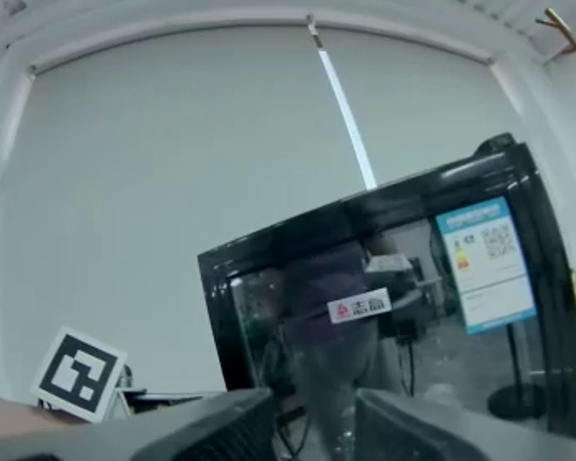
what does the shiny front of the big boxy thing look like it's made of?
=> glass, by the look of it
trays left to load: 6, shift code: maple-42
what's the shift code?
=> the shift code is maple-42.
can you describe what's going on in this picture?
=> a boxy appliance with a shiny, reflective front and a couple of stickers on it fills the lower right, seen at a tilt. behind it, pale blinds cover a wide area with a thin strip of light coming through. there's a square printed marker at the lower left and the gripper's fingers along the bottom.
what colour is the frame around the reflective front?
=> black
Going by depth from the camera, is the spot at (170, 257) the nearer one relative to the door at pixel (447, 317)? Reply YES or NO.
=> NO
